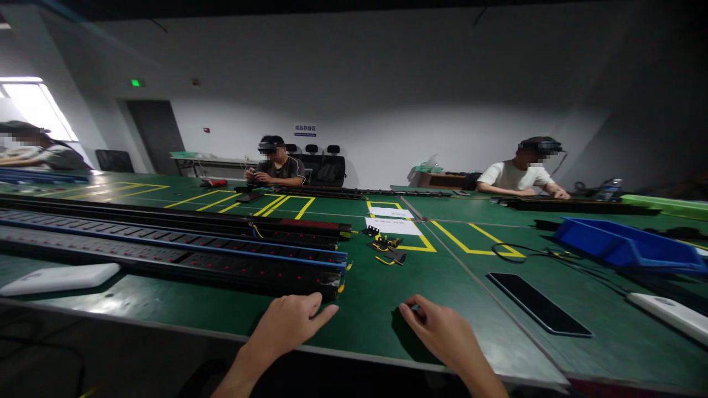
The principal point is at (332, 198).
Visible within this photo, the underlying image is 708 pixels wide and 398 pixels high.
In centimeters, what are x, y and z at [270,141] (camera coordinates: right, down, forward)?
(-48.9, -60.5, 136.9)

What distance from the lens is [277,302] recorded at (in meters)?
0.316

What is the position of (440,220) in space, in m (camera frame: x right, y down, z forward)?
(0.529, 0.136, 0.846)

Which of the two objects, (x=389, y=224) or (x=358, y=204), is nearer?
(x=389, y=224)

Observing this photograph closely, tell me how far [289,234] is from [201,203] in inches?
26.32

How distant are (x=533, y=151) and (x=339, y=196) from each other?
177.6 centimetres

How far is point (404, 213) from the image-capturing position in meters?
0.884

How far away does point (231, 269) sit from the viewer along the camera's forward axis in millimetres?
394

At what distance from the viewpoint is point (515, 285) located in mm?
432

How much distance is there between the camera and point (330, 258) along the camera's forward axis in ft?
1.465

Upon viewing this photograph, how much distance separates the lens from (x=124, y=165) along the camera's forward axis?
1727 millimetres

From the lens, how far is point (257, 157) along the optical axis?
3260 millimetres

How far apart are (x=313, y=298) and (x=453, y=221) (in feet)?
2.709

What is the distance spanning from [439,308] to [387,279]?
0.139 m

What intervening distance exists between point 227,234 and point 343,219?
446mm

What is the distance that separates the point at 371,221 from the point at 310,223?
288 millimetres

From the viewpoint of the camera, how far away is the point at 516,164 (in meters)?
1.520

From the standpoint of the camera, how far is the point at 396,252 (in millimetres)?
543

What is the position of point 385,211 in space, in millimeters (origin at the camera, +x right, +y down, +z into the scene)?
(280, 86, 902)
